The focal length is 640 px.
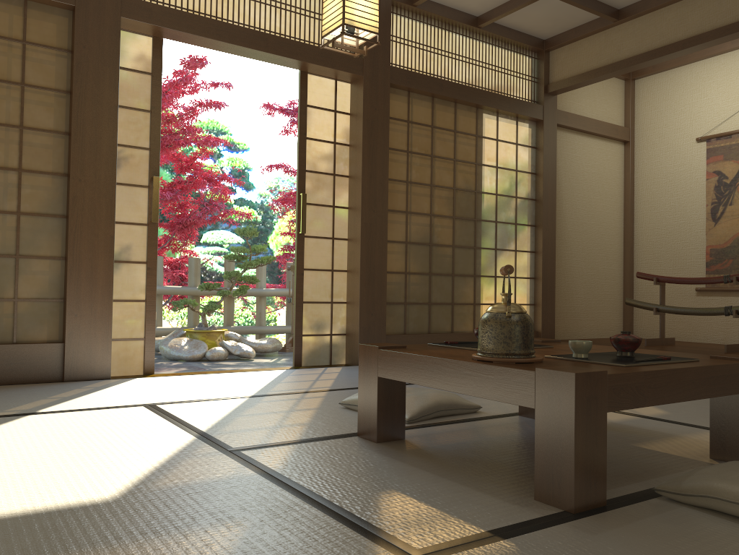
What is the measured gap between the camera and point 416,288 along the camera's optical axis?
17.4 ft

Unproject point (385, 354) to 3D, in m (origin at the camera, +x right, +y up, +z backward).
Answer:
(0.06, -0.27, -2.29)

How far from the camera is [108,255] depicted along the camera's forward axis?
3.89 meters

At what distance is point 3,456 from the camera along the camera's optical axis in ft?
6.72

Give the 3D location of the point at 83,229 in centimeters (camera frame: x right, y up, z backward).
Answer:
(-170, 29, -381)

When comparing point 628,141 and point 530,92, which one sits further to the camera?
point 628,141

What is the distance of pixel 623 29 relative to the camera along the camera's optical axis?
546 cm

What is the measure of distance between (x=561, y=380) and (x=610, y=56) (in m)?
4.78

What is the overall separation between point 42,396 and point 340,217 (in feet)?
8.35

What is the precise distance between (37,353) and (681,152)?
5982mm

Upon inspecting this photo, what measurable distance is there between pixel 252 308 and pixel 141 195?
6982 mm

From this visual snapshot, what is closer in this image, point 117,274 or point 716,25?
point 117,274

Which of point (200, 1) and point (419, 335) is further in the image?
point (419, 335)

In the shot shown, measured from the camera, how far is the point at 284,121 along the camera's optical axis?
11.3 meters

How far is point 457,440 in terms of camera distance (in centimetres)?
239

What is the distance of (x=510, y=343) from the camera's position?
75.6 inches

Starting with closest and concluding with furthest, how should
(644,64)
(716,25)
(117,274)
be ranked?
(117,274) → (716,25) → (644,64)

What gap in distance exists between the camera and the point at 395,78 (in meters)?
5.11

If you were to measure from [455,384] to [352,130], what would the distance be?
11.3 ft

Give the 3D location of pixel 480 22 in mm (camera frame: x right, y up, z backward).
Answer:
(967, 2228, -5589)

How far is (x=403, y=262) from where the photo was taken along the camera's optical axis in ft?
17.2

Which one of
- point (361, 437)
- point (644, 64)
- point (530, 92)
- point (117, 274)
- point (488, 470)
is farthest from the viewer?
point (530, 92)

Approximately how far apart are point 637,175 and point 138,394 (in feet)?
18.5
